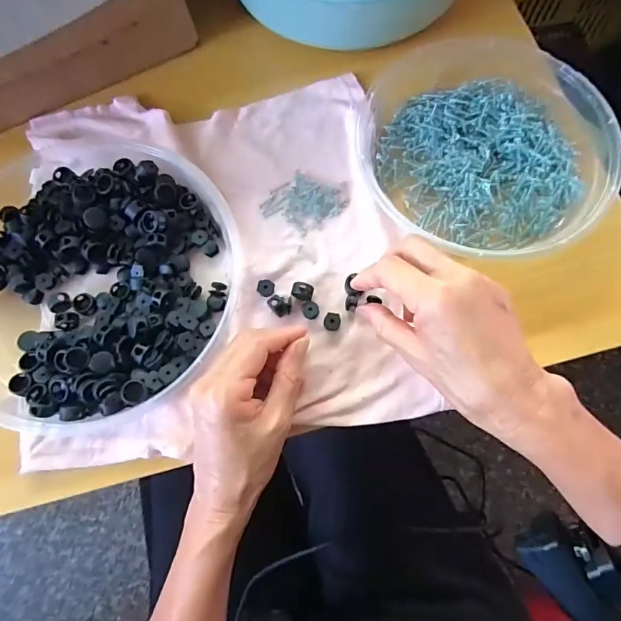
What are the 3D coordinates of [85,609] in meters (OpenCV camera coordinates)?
(-0.394, 0.523, 0.760)

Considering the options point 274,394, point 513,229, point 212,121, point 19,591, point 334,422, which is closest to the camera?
point 274,394

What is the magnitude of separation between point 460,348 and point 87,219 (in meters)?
0.296

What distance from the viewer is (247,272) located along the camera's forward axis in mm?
352

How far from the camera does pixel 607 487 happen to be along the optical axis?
23.4 centimetres

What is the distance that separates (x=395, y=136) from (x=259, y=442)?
28.0 cm

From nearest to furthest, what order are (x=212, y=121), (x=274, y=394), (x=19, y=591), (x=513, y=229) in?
(x=274, y=394)
(x=513, y=229)
(x=212, y=121)
(x=19, y=591)

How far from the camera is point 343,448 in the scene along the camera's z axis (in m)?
0.433

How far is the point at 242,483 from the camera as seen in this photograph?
0.277 m

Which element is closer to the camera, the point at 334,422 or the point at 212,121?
the point at 334,422

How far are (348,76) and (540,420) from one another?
0.341m

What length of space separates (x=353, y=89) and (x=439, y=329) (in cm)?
26.6

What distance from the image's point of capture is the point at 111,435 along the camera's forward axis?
0.325 meters

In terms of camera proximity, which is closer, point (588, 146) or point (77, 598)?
point (588, 146)

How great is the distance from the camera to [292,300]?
0.347m

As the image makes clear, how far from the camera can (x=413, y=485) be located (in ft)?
1.402

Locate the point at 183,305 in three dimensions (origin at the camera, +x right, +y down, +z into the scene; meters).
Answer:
(-0.100, -0.004, 0.342)

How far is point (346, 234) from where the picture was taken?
1.204ft

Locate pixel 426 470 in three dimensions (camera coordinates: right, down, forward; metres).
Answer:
(0.117, 0.161, 0.436)

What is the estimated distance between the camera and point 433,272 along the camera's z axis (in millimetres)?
267

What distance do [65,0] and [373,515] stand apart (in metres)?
0.506

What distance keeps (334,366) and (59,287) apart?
0.237 metres

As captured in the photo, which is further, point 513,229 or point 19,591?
point 19,591
